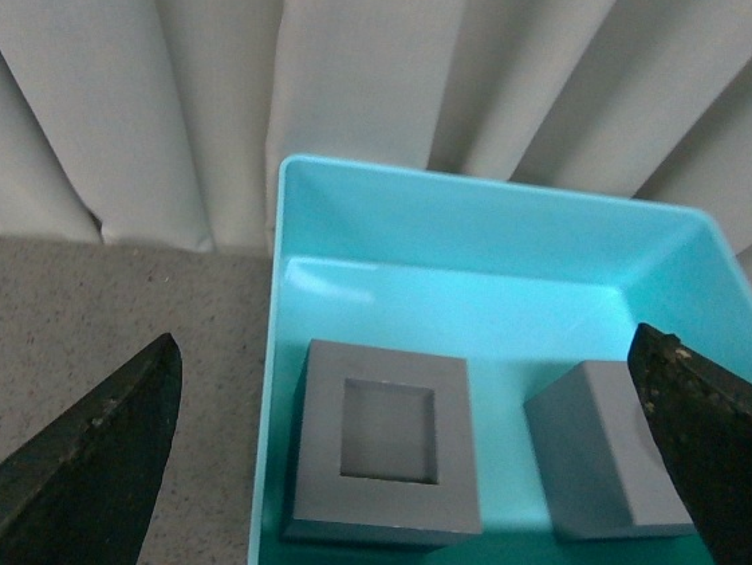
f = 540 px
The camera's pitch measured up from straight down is 36 degrees.
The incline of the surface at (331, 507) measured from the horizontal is 4 degrees.
